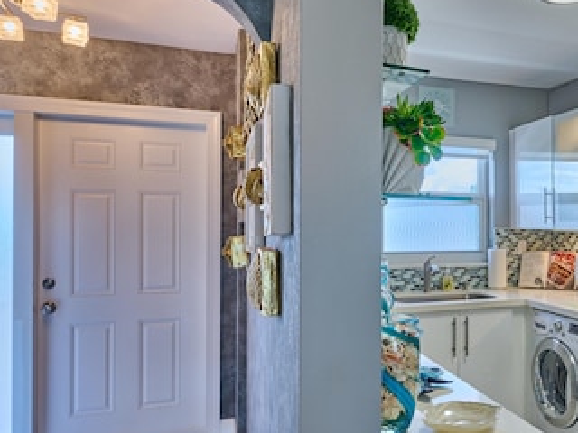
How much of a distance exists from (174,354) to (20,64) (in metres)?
1.91

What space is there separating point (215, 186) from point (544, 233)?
2477 millimetres

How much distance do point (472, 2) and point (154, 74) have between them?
196cm

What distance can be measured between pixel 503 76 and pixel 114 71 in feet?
8.46

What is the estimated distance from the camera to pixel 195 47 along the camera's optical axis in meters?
3.30

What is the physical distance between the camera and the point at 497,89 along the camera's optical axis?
11.8 feet

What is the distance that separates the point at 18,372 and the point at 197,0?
2.29 metres

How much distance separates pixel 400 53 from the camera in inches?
46.4

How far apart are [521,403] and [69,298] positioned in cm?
284

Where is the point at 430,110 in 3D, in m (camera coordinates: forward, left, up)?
(1.13, -0.34, 0.25)

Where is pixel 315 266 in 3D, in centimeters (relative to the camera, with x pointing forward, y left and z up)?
(97, -6, -10)

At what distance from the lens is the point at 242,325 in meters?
3.08

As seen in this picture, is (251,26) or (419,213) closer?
(251,26)

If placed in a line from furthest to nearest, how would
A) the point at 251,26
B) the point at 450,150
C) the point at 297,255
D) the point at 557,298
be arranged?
the point at 450,150 > the point at 557,298 > the point at 251,26 > the point at 297,255

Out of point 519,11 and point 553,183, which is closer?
point 519,11

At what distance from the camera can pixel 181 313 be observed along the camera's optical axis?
11.1 ft

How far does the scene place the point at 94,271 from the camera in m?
3.31

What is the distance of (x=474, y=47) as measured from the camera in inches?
114

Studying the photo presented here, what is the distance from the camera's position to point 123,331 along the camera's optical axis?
3.33 m

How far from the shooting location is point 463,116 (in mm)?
3557

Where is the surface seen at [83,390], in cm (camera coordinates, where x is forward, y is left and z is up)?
(329, 118, -105)

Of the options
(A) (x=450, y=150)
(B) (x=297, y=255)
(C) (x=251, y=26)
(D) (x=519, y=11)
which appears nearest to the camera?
(B) (x=297, y=255)

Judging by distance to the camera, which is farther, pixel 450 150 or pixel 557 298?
pixel 450 150
